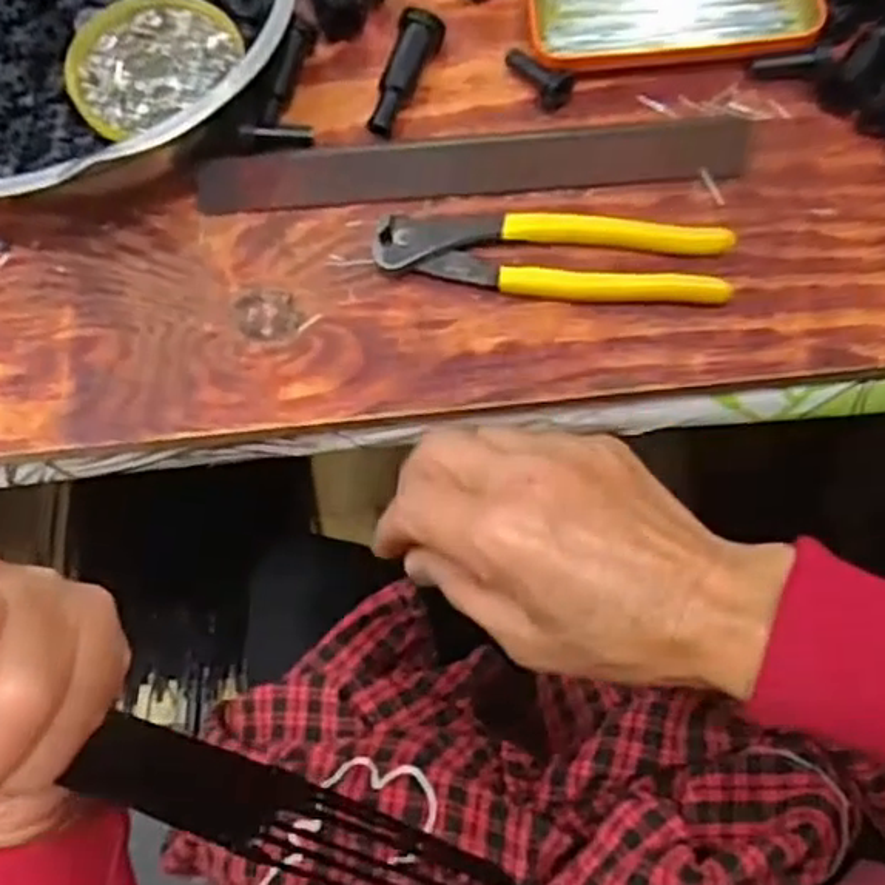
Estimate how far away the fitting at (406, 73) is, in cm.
47.7
